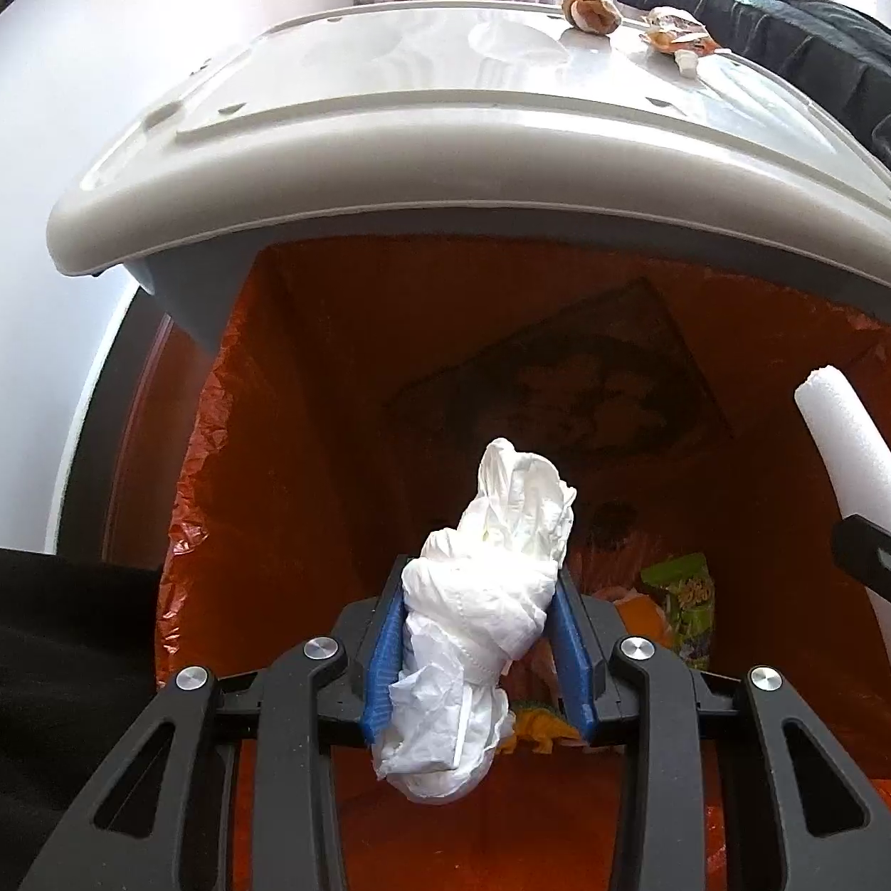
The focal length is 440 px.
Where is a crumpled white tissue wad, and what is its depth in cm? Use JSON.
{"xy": [479, 627], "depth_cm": 8.7}
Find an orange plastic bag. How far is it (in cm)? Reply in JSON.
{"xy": [208, 456], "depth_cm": 12.4}
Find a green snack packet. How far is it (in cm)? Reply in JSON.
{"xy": [682, 605], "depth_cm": 37.0}
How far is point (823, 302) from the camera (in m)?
0.171
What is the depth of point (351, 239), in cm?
15.5
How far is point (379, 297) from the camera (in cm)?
18.3
